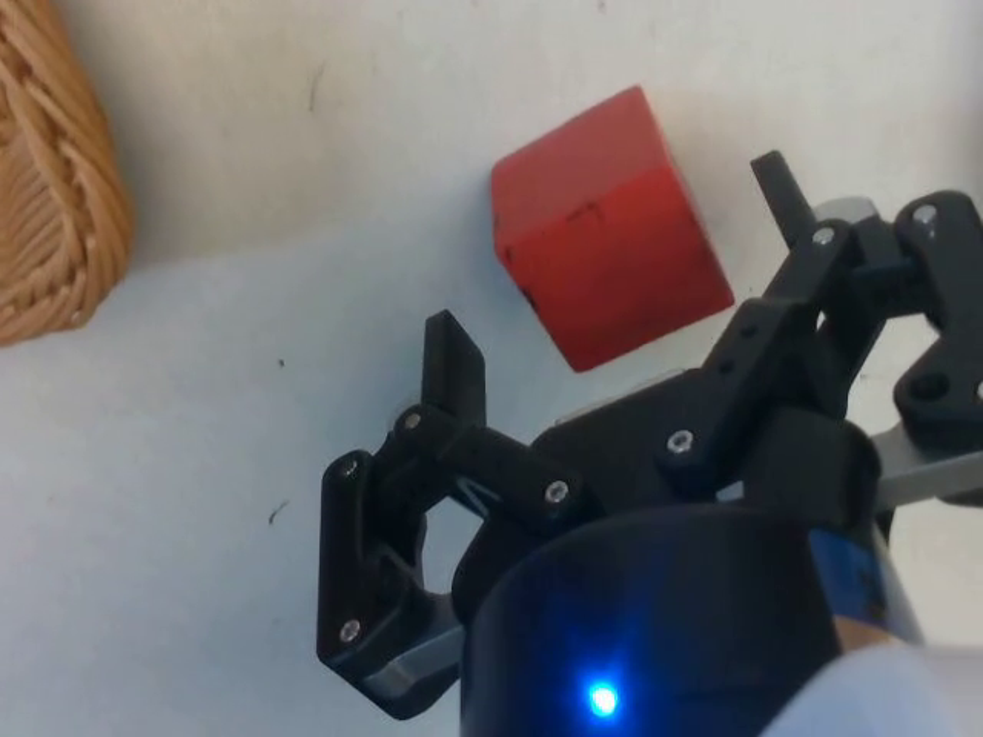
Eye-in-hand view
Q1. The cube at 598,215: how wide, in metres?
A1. ~0.048 metres.

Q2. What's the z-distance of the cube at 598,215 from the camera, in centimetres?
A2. ~23.1 centimetres.

